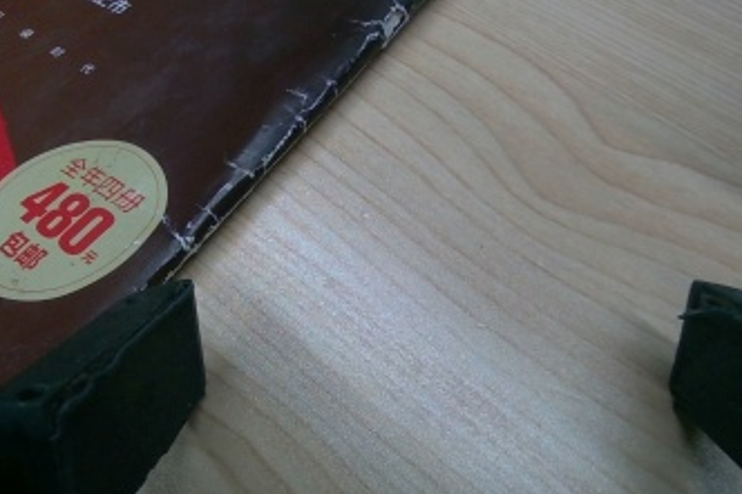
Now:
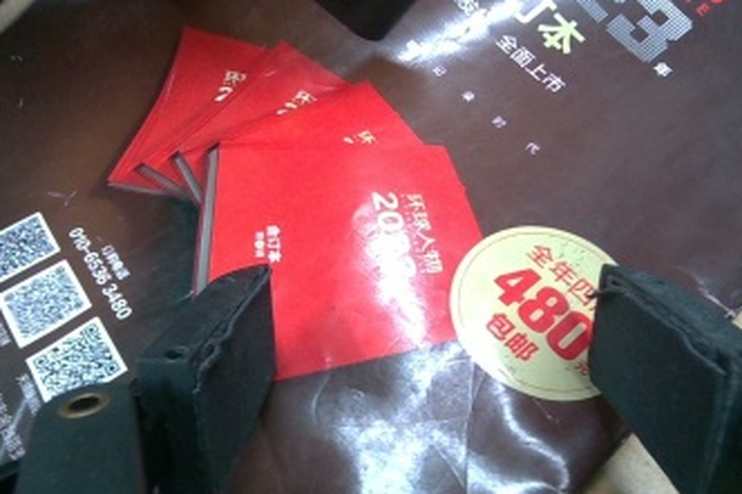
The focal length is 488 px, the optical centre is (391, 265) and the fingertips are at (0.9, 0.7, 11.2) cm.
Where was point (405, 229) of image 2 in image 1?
out of view
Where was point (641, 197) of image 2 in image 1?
[189, 89]
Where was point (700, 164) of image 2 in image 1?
[253, 45]
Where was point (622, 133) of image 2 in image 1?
[182, 34]
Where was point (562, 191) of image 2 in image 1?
[110, 102]
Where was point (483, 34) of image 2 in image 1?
out of view
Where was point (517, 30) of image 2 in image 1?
out of view
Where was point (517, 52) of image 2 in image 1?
out of view
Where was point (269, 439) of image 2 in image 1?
out of view
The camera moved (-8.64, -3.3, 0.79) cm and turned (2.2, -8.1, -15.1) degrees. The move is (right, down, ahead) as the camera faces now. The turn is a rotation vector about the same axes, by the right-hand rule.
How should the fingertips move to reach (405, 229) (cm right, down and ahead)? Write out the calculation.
Same point in image 1: out of view, so can't triangulate
Depth by eye: about 12.1 cm
Right of the camera = (x - centre x) * depth / focal length = (405 - 391) * 12.1 / 488 = 0.3 cm
Down from the camera = (y - centre y) * depth / focal length = (229 - 265) * 12.1 / 488 = -0.9 cm
Offset = (right, down, depth) - fingertips = (0.3, -0.9, 12.1) - (0.9, 0.7, 11.2) = (-0.6, -1.6, 0.9) cm
Would the fingertips close on that exact spot? maybe
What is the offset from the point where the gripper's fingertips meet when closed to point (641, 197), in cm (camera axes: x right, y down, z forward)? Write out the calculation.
Same point in image 1: (189, 89)
Lens distortion: small
Without the rotation = (189, 89) rotated by (-2.2, 8.1, 15.1) degrees = (314, 81)
Disparity in x = 314 - 641 = -327 px
Pixels from centre = 314 - 391 = -77 px
Depth = (focal length * move right - pixels from centre * move ahead) / disparity = (488 * (-8.64) - (-77) * 0.79) / (-327) = (-4216.32 - (-60.83)) / (-327) = -4155.49 / (-327) = 12.7 cm
Right of the camera = (x - centre x) * depth / focal length = (641 - 391) * 12.7 / 488 = 6.5 cm
Down from the camera = (y - centre y) * depth / focal length = (197 - 265) * 12.7 / 488 = -1.8 cm
Offset = (right, down, depth) - fingertips = (6.5, -1.8, 12.7) - (0.9, 0.7, 11.2) = (5.6, -2.5, 1.5) cm
Would the fingertips close on that exact spot? no
